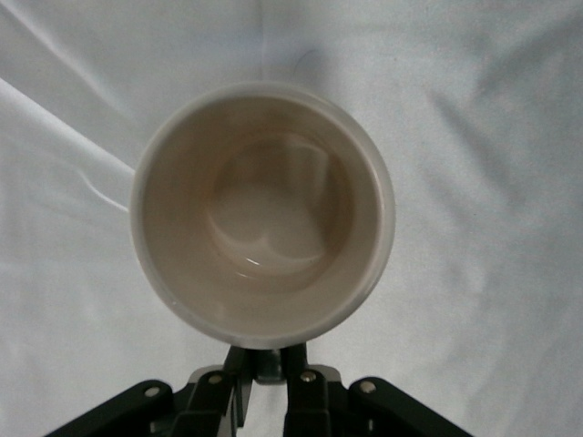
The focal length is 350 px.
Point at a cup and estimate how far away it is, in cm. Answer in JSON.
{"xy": [261, 209], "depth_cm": 20.5}
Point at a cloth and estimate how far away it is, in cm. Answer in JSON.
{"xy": [465, 90], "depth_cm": 21.2}
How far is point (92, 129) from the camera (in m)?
0.22
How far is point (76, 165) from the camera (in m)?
0.22
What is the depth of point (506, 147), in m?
0.22
